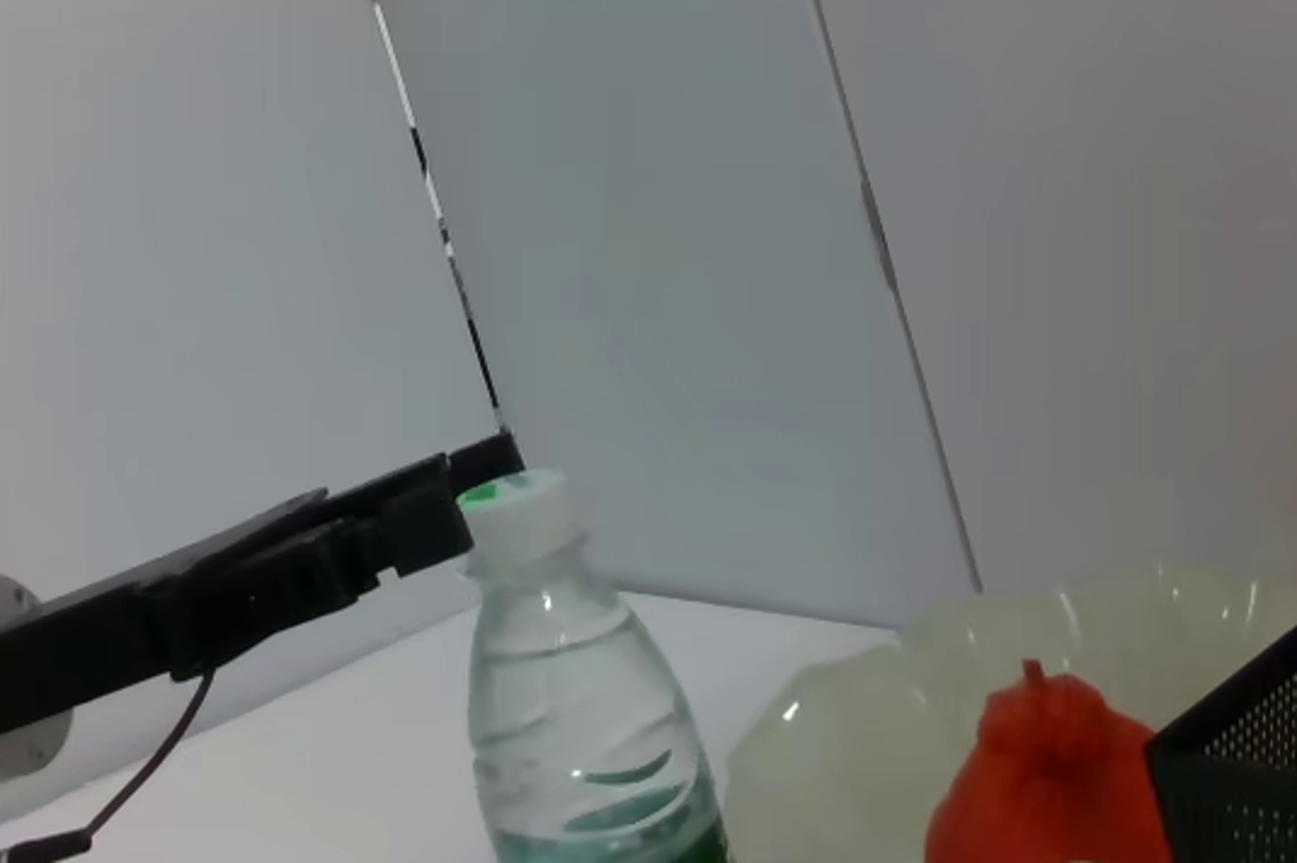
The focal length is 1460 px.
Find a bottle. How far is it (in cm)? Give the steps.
Location: (570, 694)
Endpoints: (469, 697), (664, 658)
Apparent size = √((664 − 469)² + (697 − 658)²) = 199 px
Real size ≈ 5.4 cm
Depth = focal length × real size / apparent size = 1460 × 5.4 / 199 = 39.6 cm
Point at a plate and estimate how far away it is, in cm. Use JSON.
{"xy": [873, 721], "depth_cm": 51.3}
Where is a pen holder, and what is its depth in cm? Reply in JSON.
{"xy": [1261, 745], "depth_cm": 31.3}
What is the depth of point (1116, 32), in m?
0.53
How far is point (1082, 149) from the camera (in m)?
0.55
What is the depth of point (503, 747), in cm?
39.2
